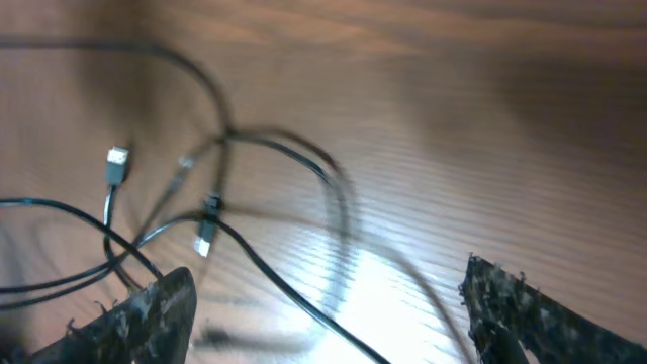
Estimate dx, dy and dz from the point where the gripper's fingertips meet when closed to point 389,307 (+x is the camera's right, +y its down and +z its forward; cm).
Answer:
(4.0, 3.9, 9.4)

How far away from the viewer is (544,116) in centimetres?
15.4

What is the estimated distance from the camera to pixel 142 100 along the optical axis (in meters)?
0.265

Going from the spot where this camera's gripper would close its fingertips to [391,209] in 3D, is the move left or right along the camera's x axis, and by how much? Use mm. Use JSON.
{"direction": "right", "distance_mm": 40}

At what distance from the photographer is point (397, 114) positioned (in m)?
0.182

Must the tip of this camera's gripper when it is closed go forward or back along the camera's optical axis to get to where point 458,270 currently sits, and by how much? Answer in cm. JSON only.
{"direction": "forward", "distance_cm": 7.8}

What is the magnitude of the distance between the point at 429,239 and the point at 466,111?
0.229ft

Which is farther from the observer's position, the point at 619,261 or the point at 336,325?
the point at 336,325

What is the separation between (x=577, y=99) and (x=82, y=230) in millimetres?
387

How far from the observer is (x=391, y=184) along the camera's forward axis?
0.185m

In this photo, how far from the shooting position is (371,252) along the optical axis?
7.54 inches

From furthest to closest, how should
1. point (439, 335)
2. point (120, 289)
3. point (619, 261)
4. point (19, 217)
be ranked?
point (19, 217) > point (120, 289) > point (439, 335) > point (619, 261)

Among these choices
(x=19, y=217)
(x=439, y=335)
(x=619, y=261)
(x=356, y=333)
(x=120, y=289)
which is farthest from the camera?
(x=19, y=217)

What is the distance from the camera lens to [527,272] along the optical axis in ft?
0.523

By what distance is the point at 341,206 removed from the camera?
0.650 feet

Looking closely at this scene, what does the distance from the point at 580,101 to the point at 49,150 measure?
1.400 ft

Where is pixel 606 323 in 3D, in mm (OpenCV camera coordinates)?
(130, 65, 148)

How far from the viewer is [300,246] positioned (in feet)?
0.691

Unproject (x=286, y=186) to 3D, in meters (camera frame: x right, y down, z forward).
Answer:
(-0.022, 0.004, 0.213)

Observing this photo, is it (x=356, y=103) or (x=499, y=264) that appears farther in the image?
(x=356, y=103)

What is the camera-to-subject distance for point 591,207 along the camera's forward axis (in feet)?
0.485

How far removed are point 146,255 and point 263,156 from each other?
0.471 ft

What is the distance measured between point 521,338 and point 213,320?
0.229m

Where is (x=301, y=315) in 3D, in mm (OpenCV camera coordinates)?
(-12, 88, 213)

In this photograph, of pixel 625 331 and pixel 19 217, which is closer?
pixel 625 331

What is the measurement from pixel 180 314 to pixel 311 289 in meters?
0.136

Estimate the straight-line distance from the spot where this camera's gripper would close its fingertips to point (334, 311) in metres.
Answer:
0.119
